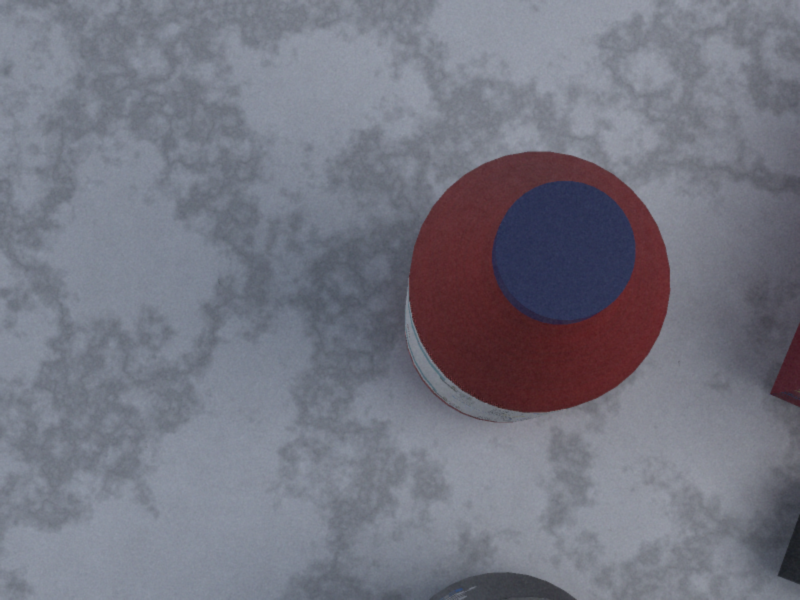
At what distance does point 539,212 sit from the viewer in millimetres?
372

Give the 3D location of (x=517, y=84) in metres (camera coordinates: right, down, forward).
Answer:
(0.039, -0.072, 0.584)

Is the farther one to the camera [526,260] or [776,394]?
[776,394]

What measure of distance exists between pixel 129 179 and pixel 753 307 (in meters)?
0.212

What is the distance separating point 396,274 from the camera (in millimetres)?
578

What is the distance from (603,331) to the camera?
1.327 ft

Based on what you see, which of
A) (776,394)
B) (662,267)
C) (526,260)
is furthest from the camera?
(776,394)

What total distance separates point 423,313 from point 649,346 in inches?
2.23

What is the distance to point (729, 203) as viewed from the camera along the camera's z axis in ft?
1.905

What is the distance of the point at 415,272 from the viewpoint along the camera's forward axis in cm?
43.1

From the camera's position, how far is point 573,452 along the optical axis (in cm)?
57.3

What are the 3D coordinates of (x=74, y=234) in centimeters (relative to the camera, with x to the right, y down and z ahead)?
(-10.8, -2.2, 57.8)

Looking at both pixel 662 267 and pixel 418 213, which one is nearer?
pixel 662 267

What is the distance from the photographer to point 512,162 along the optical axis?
430mm

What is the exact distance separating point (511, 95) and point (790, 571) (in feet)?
0.592

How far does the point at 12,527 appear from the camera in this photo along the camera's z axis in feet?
1.868

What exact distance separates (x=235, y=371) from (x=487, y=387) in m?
0.167
